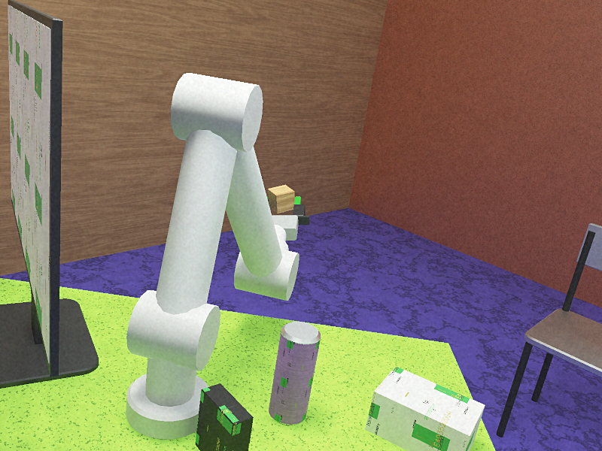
(1) I want to know how far the can at (294, 373) is from the camera. I need it in centimetres. Answer in a sentence.
Solution: It's about 72.1 centimeters away.
(2) Need the closer of the spot at (85, 431) and the cube at (281, 198) to the camera. Answer in a sentence.
Solution: The closer one is the spot at (85, 431).
(3) what's the real distance the box at (222, 422) to the can at (294, 373)
I need it in centimetres. Tell me briefly.
Solution: roughly 12.3 centimeters
(4) Looking at this photo, what's the depth of the box at (222, 422), in centimetres? Tell me briefly.
Solution: Close to 63.4 centimeters.
(5) The spot at (540, 398) — depth, in centimetres? Tell me briefly.
Solution: Close to 254.7 centimeters.
(6) Which one is more distant from the lens: the spot at (239, 201) or the spot at (162, 337)? Answer in a sentence.
Solution: The spot at (239, 201), it's more distant.
(7) quick q: the spot at (46, 377) under 100 centimeters from the cam? (Y/N)
Solution: Y
(8) How much distance separates the camera from the spot at (381, 428), in centimetres? Tell me briefly.
Solution: Looks like 75.4 centimeters.
